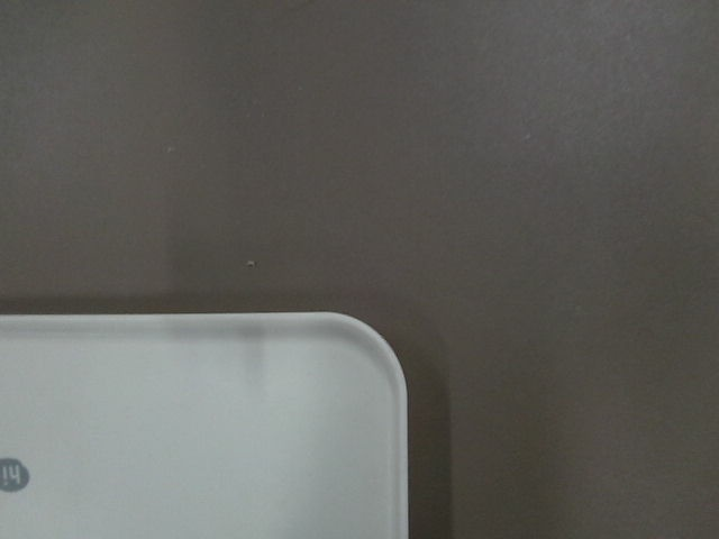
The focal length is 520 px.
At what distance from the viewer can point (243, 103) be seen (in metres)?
0.253

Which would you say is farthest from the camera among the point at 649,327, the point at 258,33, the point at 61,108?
the point at 61,108

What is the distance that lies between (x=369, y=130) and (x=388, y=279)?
69mm

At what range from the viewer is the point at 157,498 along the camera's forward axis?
0.244 m

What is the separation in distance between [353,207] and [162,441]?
143 mm

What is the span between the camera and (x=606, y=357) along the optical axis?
210mm

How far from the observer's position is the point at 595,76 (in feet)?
0.716

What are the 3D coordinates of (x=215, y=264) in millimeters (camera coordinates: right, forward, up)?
(-70, 249, 2)

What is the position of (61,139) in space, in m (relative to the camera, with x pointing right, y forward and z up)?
(-0.158, 0.273, 0.068)

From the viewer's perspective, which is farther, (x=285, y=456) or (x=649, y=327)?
(x=285, y=456)

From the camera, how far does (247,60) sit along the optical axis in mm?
254

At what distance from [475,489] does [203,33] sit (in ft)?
0.816

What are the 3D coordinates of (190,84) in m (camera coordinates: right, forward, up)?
(-0.085, 0.260, 0.092)

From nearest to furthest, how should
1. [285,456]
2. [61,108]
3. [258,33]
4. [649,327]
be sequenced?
[649,327] < [285,456] < [258,33] < [61,108]

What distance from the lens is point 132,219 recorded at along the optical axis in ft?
0.855

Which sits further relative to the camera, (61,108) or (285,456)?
(61,108)

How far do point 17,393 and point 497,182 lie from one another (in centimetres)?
25.9

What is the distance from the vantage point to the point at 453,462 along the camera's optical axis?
219mm

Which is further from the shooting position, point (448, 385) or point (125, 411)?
point (125, 411)

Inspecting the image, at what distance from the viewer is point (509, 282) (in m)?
0.220

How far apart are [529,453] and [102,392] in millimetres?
201

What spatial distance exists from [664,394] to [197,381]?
20.1cm

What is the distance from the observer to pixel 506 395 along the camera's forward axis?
21.6cm
